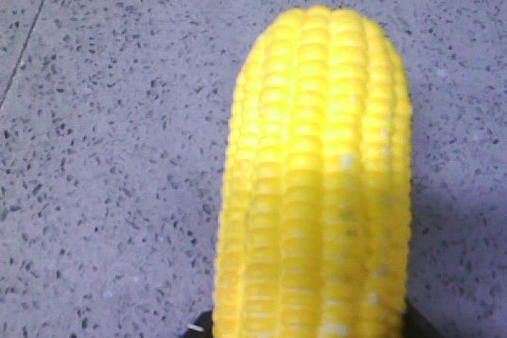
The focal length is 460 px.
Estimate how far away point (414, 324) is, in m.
0.10
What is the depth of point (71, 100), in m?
0.15
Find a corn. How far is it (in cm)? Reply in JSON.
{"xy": [314, 231], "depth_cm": 9.1}
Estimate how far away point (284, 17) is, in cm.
11.0
